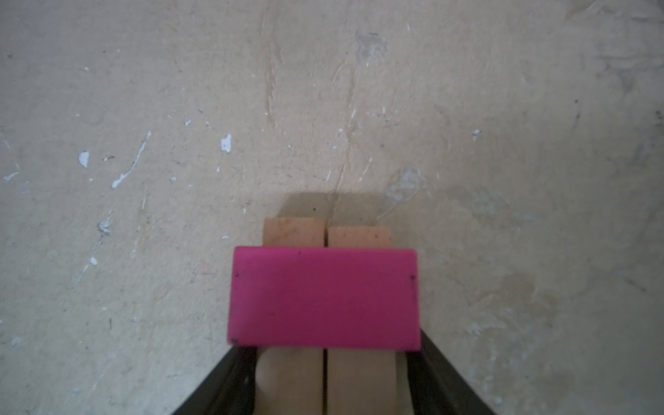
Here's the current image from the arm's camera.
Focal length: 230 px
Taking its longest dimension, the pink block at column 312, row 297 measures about 5.9 cm.
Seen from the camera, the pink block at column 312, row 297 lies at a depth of 7.4 cm.
